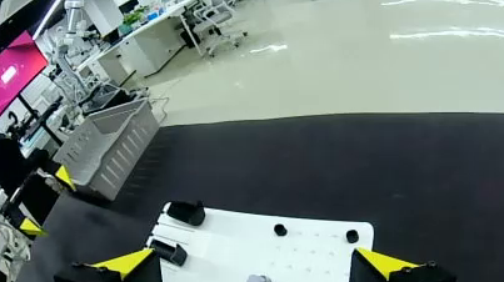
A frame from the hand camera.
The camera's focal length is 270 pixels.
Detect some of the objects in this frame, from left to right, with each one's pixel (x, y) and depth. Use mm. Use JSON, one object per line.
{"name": "gray plastic basket", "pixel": [105, 149], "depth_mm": 445}
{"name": "gray cabinet", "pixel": [144, 53], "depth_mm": 3377}

